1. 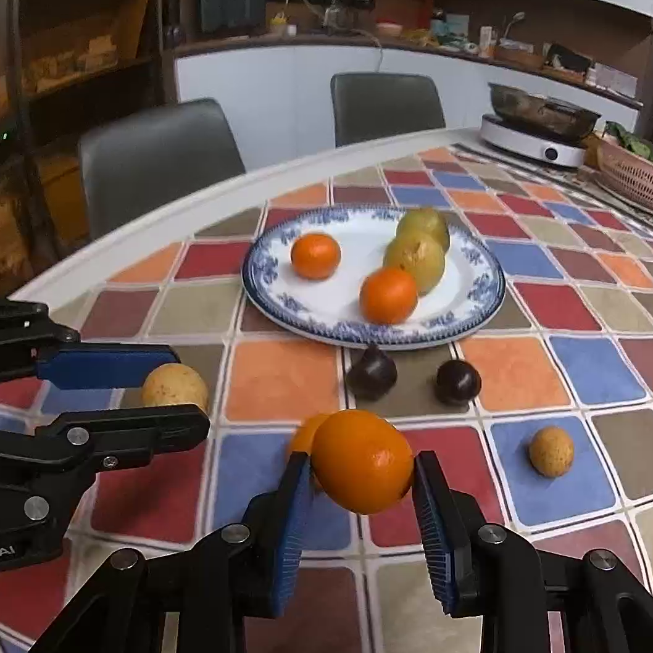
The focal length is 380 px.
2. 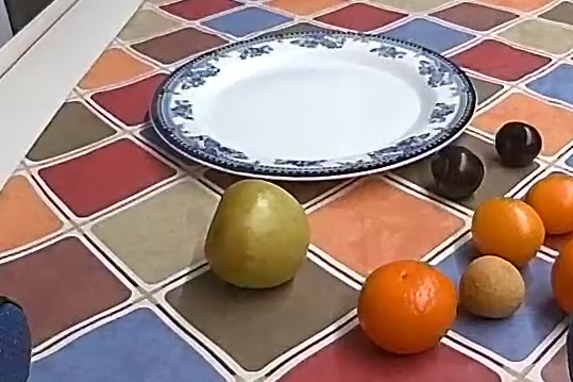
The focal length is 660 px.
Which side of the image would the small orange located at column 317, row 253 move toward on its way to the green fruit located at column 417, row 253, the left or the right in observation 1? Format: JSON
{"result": "right"}
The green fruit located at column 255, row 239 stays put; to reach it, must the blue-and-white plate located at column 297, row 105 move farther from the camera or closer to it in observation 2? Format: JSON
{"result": "closer"}
